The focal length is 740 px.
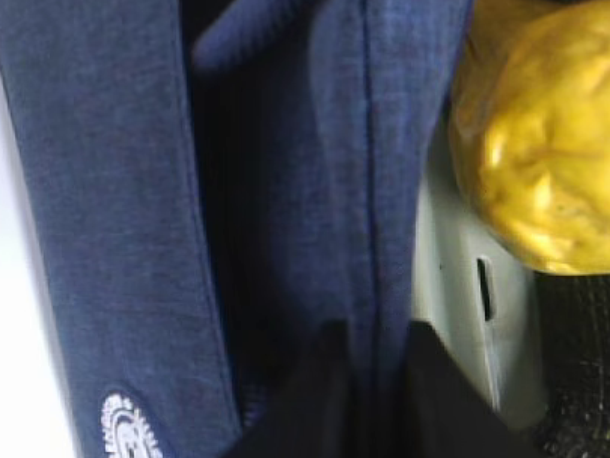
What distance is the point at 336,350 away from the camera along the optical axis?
0.105 meters

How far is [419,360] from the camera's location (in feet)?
0.332

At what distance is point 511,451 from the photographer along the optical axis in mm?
80

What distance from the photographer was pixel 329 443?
8.2cm

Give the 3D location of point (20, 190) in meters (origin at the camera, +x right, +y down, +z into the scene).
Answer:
(-0.074, -0.010, 0.202)

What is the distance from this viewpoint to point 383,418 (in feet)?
0.319

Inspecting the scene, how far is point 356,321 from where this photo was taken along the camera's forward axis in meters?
0.104

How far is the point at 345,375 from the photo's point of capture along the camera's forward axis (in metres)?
0.098

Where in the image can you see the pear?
(597,136)

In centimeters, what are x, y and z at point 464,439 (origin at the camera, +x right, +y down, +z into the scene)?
(1.8, 2.3, 8.3)

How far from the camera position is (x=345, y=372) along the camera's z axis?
9.9 centimetres

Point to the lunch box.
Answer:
(476,308)
